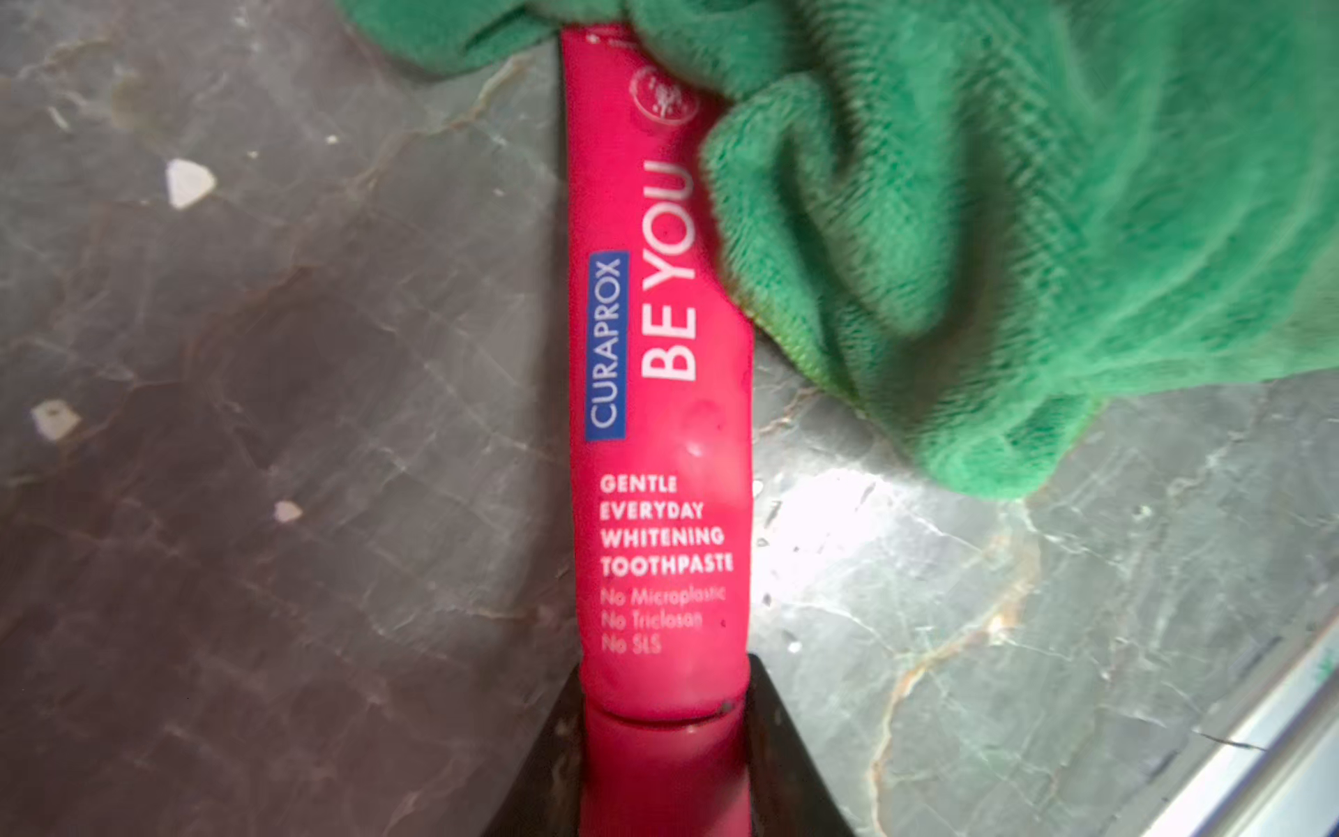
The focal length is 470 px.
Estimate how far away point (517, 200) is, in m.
0.10
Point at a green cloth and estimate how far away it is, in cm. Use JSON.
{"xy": [1025, 199], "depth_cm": 6.5}
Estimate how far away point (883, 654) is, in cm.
10.9
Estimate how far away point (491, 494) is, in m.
0.10
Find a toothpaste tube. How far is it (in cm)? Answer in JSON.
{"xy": [662, 338], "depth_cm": 7.9}
